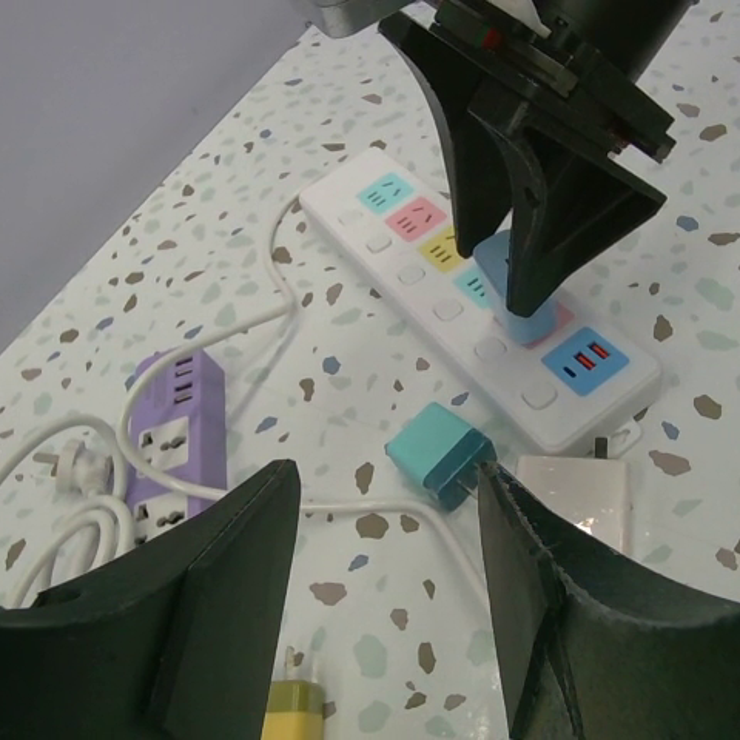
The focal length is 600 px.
To head to the white power strip, should the yellow plug move down or up in the image? up
Horizontally in the image, which side of the yellow plug is the gripper on? right
Horizontally in the frame, is the hand to the right or left of the white power strip? left
